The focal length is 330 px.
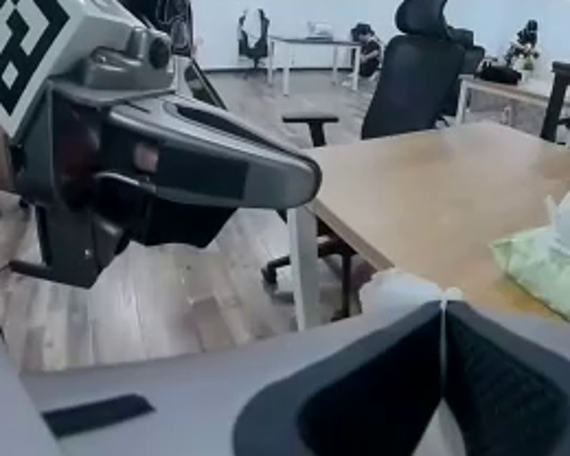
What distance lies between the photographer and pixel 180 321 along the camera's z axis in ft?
5.27

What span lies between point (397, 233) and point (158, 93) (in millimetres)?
378

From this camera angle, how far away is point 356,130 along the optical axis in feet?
11.01

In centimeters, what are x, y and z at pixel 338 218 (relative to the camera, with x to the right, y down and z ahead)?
(8.0, -1.4, 52.2)

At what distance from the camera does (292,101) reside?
4268 millimetres

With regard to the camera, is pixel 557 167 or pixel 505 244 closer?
pixel 505 244

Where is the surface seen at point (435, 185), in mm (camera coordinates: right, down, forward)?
(280, -75, 591)

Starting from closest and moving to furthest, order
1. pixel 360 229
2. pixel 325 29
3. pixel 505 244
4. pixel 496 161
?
pixel 505 244, pixel 360 229, pixel 496 161, pixel 325 29

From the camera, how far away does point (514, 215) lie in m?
0.48

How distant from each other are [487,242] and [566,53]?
5508 mm

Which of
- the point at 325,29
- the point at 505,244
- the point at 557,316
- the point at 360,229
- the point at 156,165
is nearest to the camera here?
the point at 156,165

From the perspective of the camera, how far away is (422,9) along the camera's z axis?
3.184 feet

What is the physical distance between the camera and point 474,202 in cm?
52.5

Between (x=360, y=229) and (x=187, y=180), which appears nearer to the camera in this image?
(x=187, y=180)

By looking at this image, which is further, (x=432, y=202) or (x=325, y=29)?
(x=325, y=29)

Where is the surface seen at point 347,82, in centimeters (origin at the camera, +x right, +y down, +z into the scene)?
(93.0, -246.1, 532.8)

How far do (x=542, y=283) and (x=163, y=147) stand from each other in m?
0.38

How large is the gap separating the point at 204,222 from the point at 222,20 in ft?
20.04

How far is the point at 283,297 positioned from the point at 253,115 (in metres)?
2.67

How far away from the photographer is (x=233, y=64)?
18.421 ft

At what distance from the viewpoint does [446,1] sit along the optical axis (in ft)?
2.83

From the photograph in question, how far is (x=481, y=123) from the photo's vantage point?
0.94m

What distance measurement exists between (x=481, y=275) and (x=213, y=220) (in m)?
0.34
